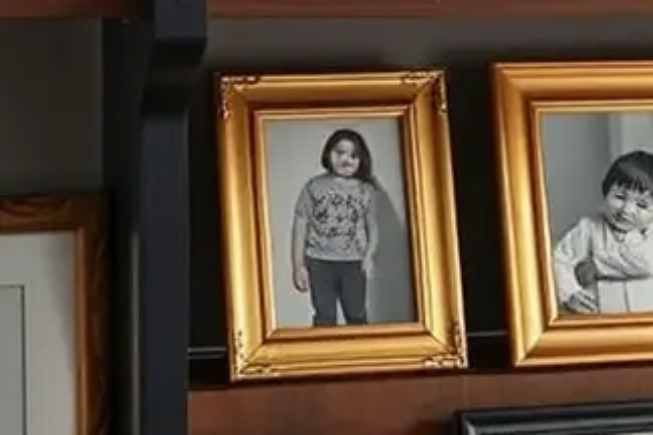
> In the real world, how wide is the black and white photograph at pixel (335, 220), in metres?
About 0.12m.
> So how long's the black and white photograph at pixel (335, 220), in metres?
About 0.18m.
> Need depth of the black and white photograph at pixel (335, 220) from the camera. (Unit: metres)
About 2.84m.
